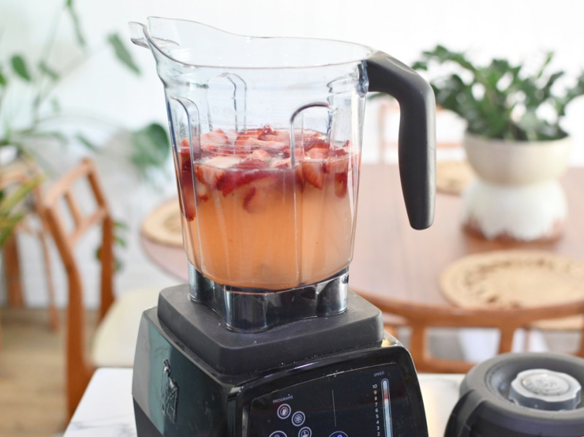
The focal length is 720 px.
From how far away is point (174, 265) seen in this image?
65.9 inches

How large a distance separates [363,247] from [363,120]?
1034 mm

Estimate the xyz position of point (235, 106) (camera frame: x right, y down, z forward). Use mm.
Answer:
(-55, -109, 704)

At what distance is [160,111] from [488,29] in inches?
54.5

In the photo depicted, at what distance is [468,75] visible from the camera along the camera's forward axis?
118 inches

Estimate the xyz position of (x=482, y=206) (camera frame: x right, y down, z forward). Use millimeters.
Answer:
(475, -30, 1807)

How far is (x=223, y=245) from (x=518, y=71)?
126cm

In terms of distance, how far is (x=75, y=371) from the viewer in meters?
1.92

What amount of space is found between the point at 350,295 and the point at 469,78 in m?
2.40

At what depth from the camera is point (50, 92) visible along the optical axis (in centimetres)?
301

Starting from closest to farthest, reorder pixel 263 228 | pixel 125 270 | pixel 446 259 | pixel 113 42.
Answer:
pixel 263 228 → pixel 446 259 → pixel 113 42 → pixel 125 270

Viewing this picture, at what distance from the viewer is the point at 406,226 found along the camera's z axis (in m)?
1.90

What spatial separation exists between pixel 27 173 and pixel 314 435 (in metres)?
2.44

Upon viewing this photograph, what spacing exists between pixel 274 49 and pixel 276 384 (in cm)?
35

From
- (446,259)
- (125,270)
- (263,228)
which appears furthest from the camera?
(125,270)

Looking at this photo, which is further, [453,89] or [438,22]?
[438,22]

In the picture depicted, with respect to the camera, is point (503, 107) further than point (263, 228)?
Yes

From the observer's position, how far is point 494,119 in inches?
69.1

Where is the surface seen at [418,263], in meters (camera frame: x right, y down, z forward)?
(0.29, 0.10, 1.67)

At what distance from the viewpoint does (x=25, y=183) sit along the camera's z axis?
266 cm

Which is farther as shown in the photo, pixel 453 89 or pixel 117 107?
pixel 117 107

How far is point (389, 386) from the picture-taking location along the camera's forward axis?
706 millimetres

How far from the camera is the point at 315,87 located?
25.6 inches
